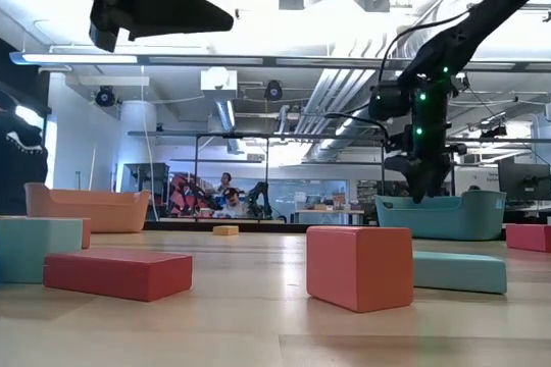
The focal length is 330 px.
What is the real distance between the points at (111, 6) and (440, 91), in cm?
51.7
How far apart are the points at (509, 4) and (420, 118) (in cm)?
19.6
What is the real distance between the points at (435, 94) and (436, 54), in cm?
6.3
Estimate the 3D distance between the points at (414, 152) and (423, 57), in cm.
16.0
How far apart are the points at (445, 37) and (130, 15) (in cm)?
51.4
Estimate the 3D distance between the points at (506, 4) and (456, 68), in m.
0.106
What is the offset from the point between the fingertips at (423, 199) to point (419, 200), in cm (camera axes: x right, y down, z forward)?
-1.8, 0.1, -2.1
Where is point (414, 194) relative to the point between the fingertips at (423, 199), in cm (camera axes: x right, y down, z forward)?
-2.7, -1.0, -1.9
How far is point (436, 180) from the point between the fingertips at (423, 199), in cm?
4.1
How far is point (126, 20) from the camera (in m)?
0.245
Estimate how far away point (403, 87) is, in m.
0.597
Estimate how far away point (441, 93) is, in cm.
55.0
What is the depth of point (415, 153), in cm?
59.7
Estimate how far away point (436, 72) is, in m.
0.557
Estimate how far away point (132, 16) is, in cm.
23.9
